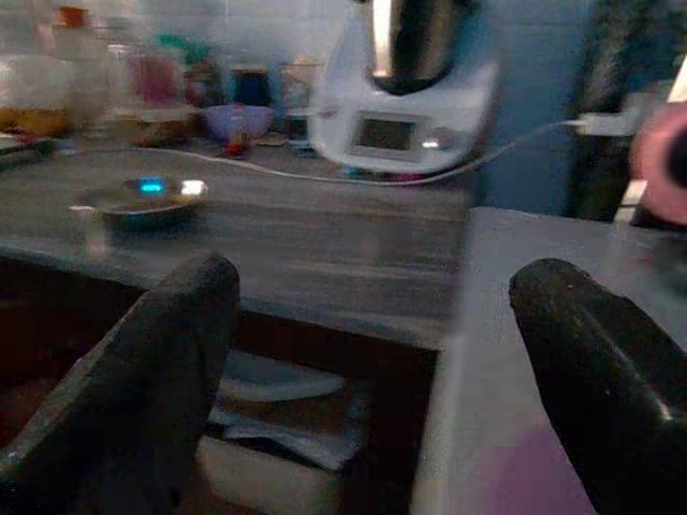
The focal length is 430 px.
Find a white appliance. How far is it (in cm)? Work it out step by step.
Location: (427, 128)
Edges: (316, 86), (498, 86)
Size in the image = 498 - 316 = 182 px
Physical size ~ 28.6 cm
Distance from the camera = focal length * physical size / size in the image = 430 * 28.6 / 182 = 67.6 cm
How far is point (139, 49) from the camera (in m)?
0.878
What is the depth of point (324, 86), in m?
0.713
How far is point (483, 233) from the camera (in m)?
0.515
